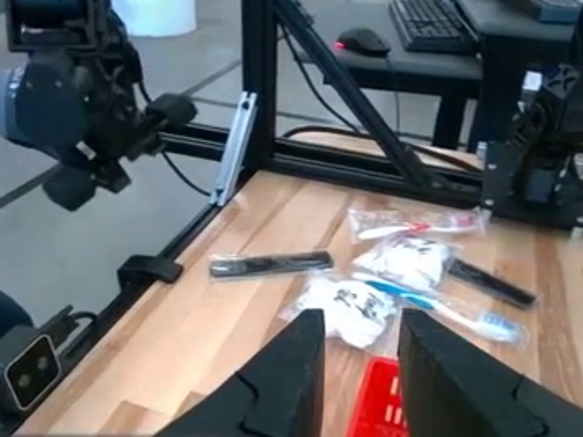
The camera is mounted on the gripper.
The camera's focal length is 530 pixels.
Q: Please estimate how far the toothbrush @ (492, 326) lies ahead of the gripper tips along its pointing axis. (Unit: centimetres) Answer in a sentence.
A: The forward offset of the toothbrush @ (492, 326) from the gripper's fingertips along the tool axis is 33.1 centimetres.
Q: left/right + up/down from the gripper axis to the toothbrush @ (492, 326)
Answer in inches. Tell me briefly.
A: You'd move 6.1 inches to the right and 7.5 inches down.
